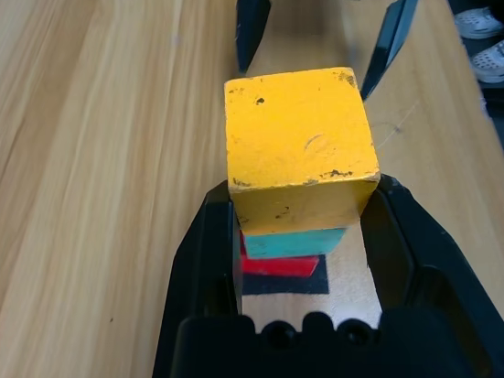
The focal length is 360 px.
**i need the depth for the yellow block seen at (303, 130)**
105 mm or so.

**How much jaw opening does the yellow block seen at (303, 130) require?**
Close to 41 mm.

